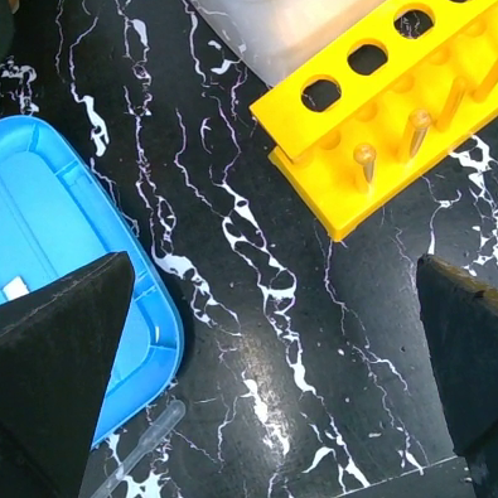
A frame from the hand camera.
If the blue lid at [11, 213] swapped spots with whatever lies at the centre of the frame, would the centre item head right or left? Answer: Left
To tow the blue lid closer to the centre of the photo, which side of it should the rope be tied to, right or left? Answer: Right
